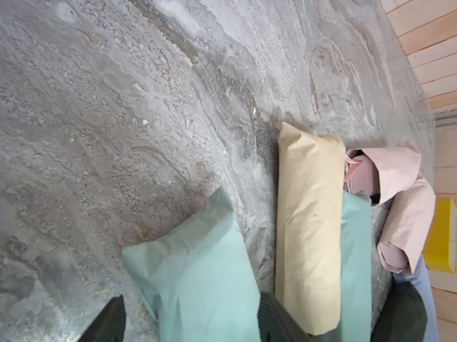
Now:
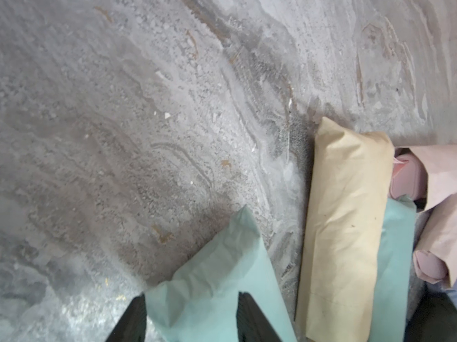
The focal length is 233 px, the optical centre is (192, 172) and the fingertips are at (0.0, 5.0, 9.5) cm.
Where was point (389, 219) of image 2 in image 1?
[348, 210]
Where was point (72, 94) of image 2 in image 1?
[58, 103]
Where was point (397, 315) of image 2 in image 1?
[364, 300]
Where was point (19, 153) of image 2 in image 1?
[10, 155]
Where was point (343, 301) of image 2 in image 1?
[313, 284]
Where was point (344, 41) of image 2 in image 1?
[297, 59]
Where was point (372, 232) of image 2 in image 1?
[332, 219]
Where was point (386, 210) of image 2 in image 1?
[344, 202]
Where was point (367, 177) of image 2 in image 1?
[323, 171]
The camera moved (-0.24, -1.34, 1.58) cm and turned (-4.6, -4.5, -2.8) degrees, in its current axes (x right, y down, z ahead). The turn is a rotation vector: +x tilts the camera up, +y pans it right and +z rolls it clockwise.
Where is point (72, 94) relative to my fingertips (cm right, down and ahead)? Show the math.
Same point in image 1: (58, 103)
Lens distortion: small
Corrected for the turn = (58, 103) rotated by (4.6, 4.5, 2.8) degrees = (82, 79)
Disparity in y = 79 - 94 = -15 px
Pixels from centre = 79 - 172 = -93 px
Depth = (focal length * move down - pixels from centre * move ahead) / disparity = (233 * (-1.34) - (-93) * 1.58) / (-15) = (-312.22 - (-146.94)) / (-15) = -165.28 / (-15) = 11.0 cm
Right of the camera ~ -5.7 cm
Down from the camera ~ -3.5 cm
From the fingertips = (right, down, depth) - fingertips = (-5.7, -3.5, 11.0) - (0.0, 5.0, 9.5) = (-5.7, -8.5, 1.5) cm
If I closed now, would that point be between the fingertips? no
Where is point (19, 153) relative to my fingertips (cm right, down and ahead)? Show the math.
Same point in image 1: (10, 155)
Lens distortion: small
Corrected for the turn = (10, 155) rotated by (4.6, 4.5, 2.8) degrees = (38, 129)
Disparity in y = 129 - 153 = -24 px
Pixels from centre = 129 - 172 = -43 px
Depth = (focal length * move down - pixels from centre * move ahead) / disparity = (233 * (-1.34) - (-43) * 1.58) / (-24) = (-312.22 - (-67.94)) / (-24) = -244.28 / (-24) = 10.2 cm
Right of the camera = (x - centre x) * depth / focal length = (19 - 192) * 10.2 / 233 = -7.6 cm
Down from the camera = (y - centre y) * depth / focal length = (153 - 172) * 10.2 / 233 = -0.8 cm
From the fingertips = (right, down, depth) - fingertips = (-7.6, -0.8, 10.2) - (0.0, 5.0, 9.5) = (-7.6, -5.8, 0.7) cm
If I closed now, would that point be between the fingertips? no
